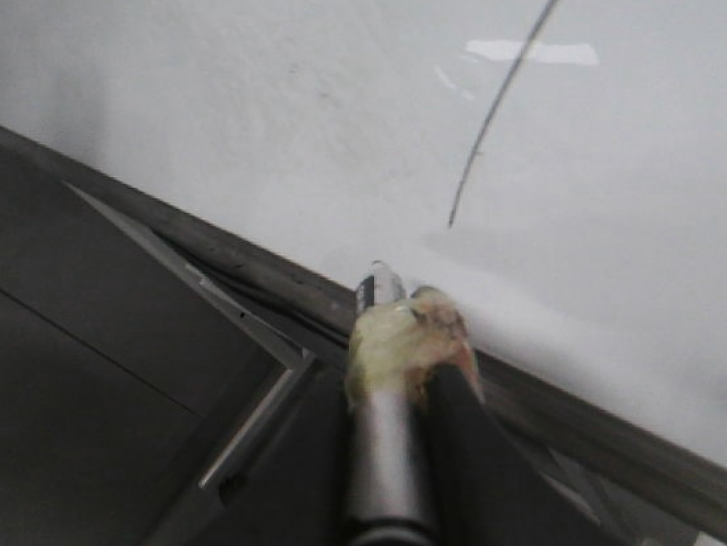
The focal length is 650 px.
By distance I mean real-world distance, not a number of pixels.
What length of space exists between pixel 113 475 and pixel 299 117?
1.183 metres

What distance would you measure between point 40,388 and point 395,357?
1.152 metres

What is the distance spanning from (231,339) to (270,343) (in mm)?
76

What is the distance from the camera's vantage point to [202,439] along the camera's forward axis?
1364 mm

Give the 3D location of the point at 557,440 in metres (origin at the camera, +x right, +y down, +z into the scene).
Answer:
(0.059, 0.051, 0.198)

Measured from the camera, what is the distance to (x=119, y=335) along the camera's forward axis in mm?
1162

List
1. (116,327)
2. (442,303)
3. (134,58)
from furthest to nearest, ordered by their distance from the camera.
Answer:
(116,327), (134,58), (442,303)

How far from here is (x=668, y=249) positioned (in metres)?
0.161

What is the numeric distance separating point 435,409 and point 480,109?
0.400ft

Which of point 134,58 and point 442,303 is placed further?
point 134,58

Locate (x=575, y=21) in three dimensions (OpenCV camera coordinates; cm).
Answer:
(5.5, -6.5, 16.4)

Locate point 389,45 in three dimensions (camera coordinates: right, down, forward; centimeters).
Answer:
(0.9, -7.7, 21.7)

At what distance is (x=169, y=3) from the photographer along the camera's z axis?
12.80 inches

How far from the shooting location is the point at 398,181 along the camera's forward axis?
0.753 ft

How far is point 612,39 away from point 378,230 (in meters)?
0.112

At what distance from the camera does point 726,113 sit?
14.3 centimetres

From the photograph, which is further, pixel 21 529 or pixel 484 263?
pixel 21 529

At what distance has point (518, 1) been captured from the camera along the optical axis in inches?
6.88

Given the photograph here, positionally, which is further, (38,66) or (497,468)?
(38,66)

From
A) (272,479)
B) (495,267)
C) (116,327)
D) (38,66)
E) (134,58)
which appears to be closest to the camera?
(272,479)

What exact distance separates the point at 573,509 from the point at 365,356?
0.162 feet

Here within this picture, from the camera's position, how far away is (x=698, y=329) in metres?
0.161

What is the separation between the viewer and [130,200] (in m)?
0.411
